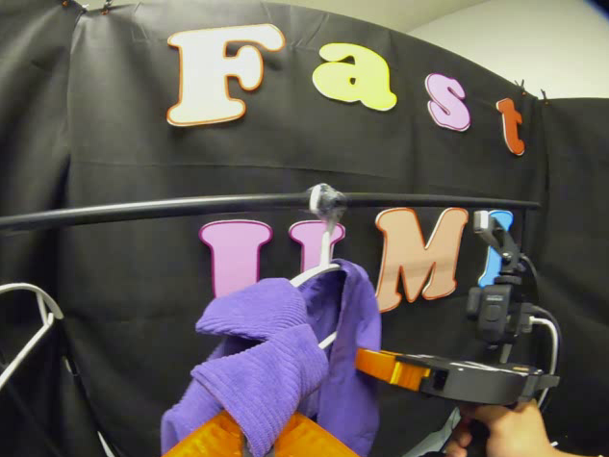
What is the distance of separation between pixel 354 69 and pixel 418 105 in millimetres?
202

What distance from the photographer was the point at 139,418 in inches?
20.57

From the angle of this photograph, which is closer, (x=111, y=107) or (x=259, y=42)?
(x=111, y=107)

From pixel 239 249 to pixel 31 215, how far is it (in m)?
0.456

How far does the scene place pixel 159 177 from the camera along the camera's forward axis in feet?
1.882

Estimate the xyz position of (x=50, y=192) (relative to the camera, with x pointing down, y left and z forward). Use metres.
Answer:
(-0.092, 0.460, 0.423)

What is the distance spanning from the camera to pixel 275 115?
2.062 ft

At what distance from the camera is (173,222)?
584 millimetres

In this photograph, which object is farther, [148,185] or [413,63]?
[413,63]

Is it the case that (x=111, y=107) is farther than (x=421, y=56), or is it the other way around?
(x=421, y=56)

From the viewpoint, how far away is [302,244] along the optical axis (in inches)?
25.97

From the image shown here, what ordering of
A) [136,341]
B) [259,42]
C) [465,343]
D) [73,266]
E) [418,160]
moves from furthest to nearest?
[465,343] > [418,160] > [259,42] > [136,341] > [73,266]

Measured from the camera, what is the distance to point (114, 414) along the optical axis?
501 mm

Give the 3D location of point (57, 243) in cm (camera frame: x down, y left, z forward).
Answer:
(2.1, 48.4, 46.5)

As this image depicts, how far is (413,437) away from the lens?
0.880 metres

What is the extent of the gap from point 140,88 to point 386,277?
75.0 centimetres

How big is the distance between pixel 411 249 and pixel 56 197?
0.791 metres

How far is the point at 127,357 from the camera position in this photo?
52.6cm

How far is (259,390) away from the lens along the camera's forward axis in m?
0.106

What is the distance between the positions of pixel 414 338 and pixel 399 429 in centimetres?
44.9

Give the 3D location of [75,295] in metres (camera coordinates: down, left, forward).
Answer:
(0.145, 0.459, 0.482)

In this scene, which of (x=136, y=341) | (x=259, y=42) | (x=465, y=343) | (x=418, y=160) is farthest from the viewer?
(x=465, y=343)

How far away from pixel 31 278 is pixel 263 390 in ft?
1.774
